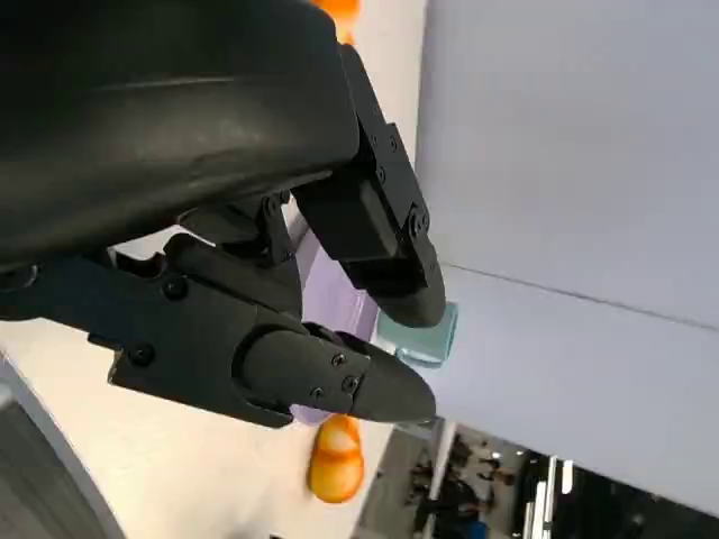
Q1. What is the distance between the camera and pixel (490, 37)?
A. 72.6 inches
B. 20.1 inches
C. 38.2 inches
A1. B. 20.1 inches

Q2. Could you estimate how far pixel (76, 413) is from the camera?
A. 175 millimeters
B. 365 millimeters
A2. A. 175 millimeters

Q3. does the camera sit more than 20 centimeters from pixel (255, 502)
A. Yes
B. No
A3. A. Yes

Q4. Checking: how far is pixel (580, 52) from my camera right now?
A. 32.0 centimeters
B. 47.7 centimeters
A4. B. 47.7 centimeters

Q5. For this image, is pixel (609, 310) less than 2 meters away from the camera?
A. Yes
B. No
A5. A. Yes

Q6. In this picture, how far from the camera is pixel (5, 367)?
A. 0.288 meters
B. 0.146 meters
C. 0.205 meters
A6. B. 0.146 meters

